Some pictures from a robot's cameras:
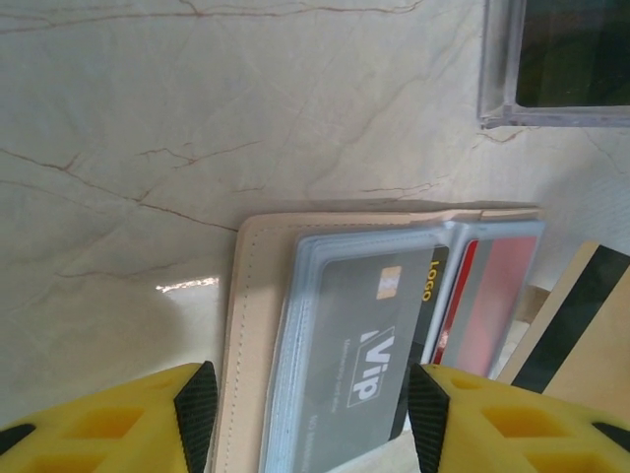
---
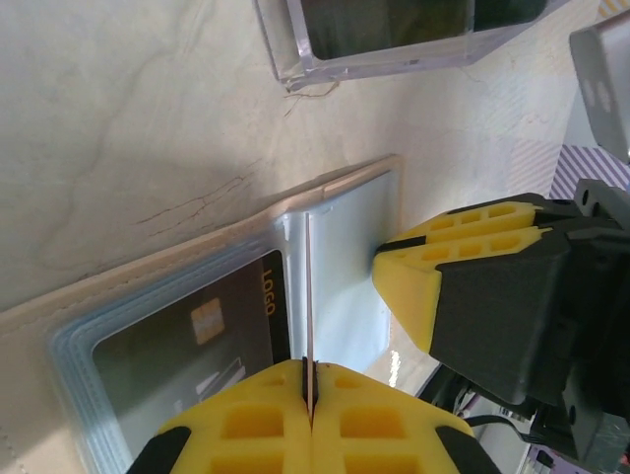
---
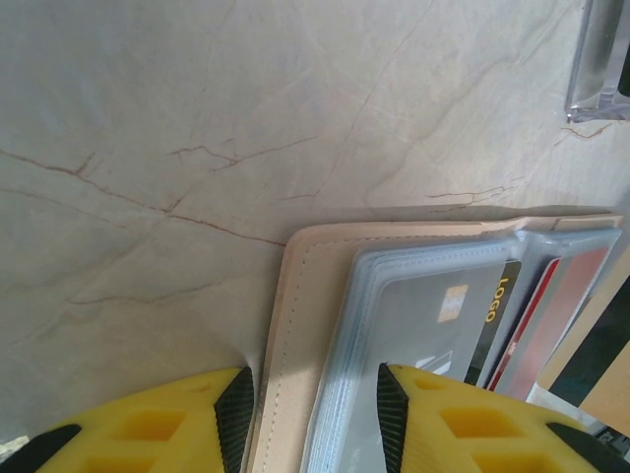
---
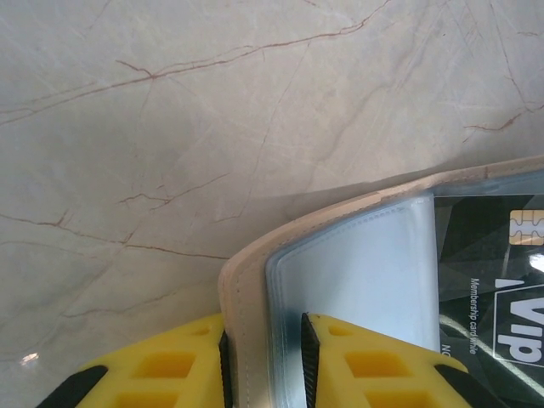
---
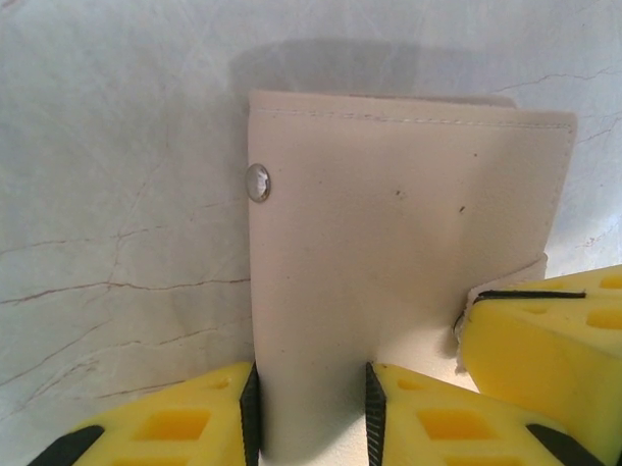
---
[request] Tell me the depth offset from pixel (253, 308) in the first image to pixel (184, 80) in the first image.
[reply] -3.0 centimetres
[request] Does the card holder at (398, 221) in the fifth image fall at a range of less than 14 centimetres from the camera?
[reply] yes
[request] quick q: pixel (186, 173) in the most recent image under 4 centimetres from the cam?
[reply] no
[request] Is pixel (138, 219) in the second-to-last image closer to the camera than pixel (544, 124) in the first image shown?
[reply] yes
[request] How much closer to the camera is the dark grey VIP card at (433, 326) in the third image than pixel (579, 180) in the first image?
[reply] 9.4 centimetres
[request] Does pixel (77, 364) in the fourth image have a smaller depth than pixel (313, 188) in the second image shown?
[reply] yes
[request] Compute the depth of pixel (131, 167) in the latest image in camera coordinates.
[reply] 7.0 centimetres
